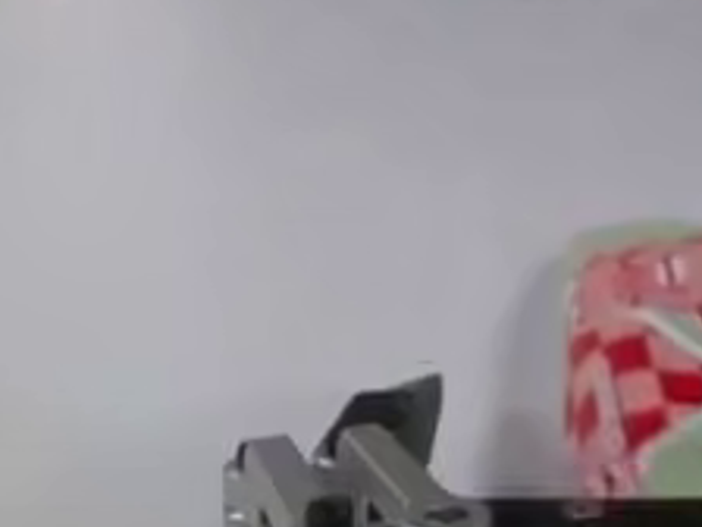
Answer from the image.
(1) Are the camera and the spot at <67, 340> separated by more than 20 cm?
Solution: Yes
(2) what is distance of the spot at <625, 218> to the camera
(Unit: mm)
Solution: Around 334 mm
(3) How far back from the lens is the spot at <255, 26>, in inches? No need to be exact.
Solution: Around 19 in
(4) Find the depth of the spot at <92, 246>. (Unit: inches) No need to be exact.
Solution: Around 13 in
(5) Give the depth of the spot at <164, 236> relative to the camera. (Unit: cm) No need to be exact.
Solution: Around 33 cm
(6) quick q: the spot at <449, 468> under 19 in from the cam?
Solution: Yes
